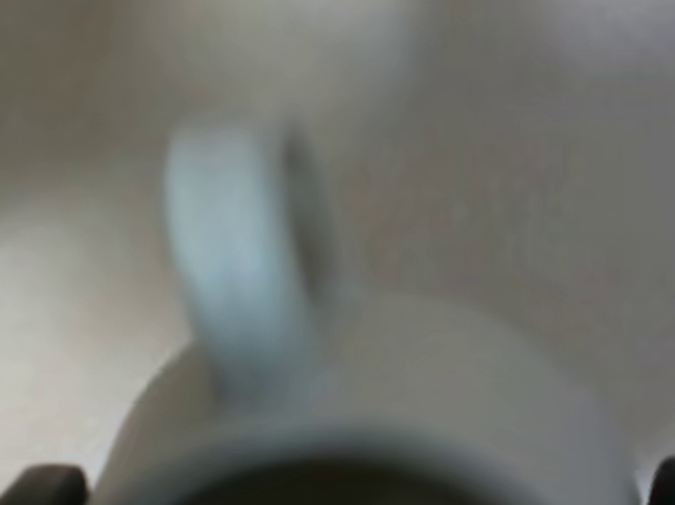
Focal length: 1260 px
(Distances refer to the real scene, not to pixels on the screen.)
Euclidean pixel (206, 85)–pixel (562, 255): 4.7 cm
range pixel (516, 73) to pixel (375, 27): 1.7 cm
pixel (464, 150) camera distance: 14.9 cm
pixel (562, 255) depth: 15.3 cm
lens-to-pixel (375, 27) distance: 14.5 cm
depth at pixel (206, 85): 14.5 cm
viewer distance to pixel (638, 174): 15.1 cm
